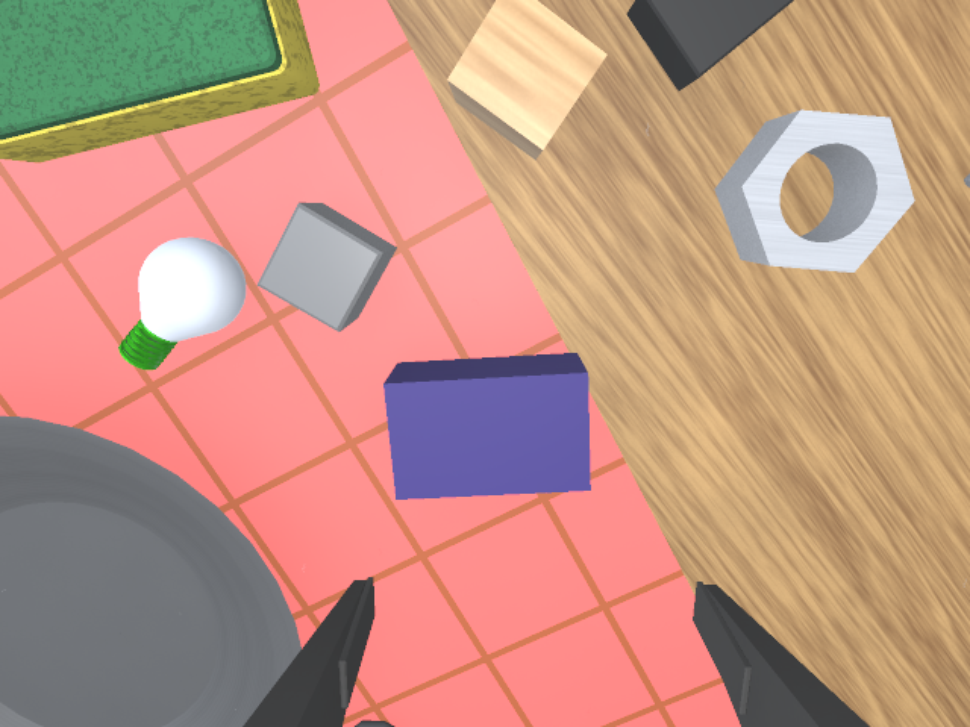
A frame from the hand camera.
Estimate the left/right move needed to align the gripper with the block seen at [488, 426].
left: 10 mm
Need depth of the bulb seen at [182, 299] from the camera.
156 mm
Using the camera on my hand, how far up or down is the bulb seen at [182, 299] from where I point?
up: 58 mm
